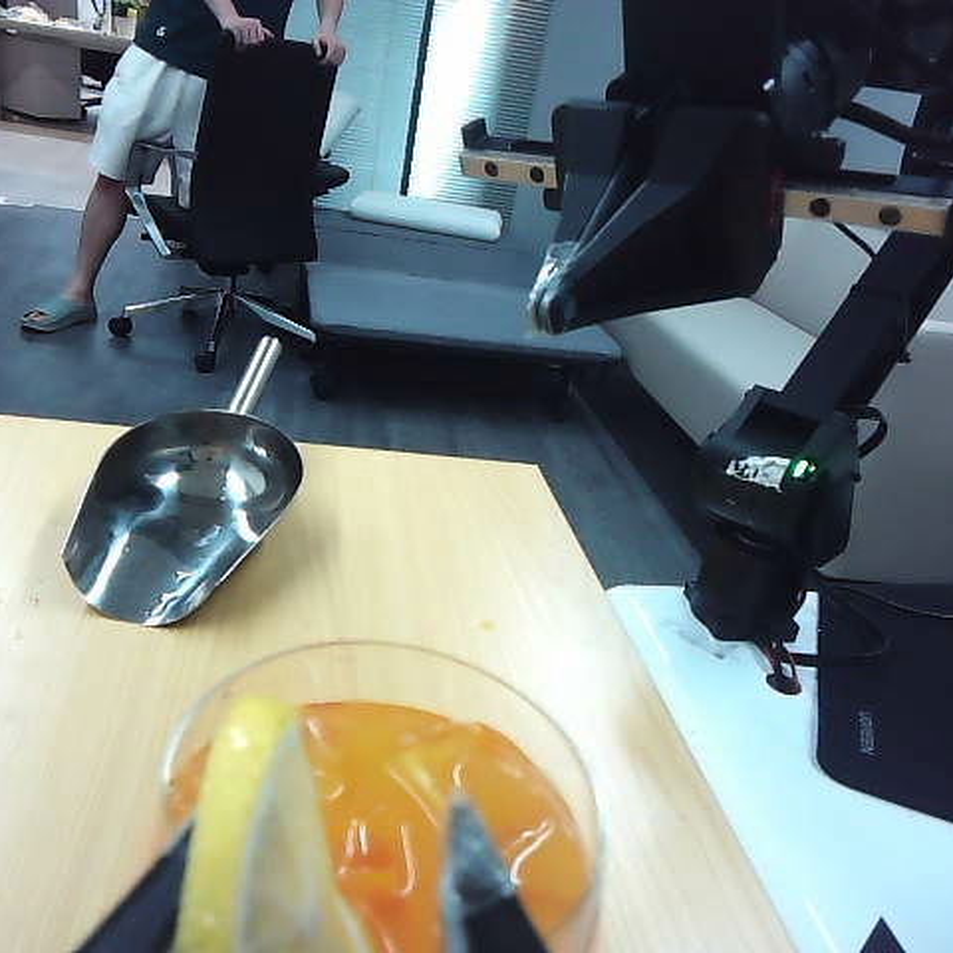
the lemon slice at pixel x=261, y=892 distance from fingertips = 0.3 in
